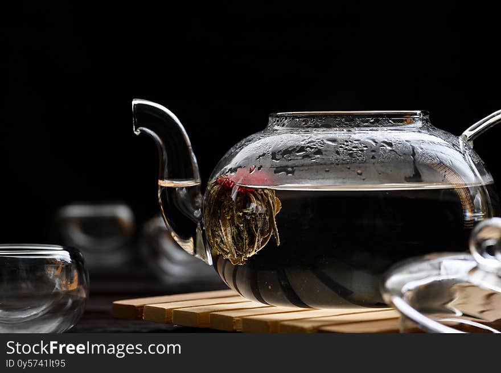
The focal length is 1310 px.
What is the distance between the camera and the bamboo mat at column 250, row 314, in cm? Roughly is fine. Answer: 58 centimetres
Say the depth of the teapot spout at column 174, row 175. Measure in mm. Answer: 628 millimetres
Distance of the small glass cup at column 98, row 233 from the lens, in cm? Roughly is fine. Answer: 100 centimetres
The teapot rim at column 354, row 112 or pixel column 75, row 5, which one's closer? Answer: The teapot rim at column 354, row 112
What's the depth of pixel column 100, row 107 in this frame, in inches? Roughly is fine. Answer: 44 inches
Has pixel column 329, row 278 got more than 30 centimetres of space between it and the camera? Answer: Yep
